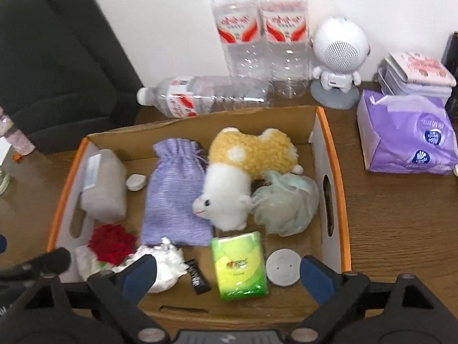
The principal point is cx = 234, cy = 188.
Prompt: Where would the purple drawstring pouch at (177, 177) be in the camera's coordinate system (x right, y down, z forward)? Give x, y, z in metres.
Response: [-0.061, -0.023, 0.300]

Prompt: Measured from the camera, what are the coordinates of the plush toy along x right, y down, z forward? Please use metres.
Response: [0.011, -0.042, 0.284]

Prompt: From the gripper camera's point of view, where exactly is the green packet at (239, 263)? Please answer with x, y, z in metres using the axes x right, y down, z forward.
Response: [0.010, 0.066, 0.255]

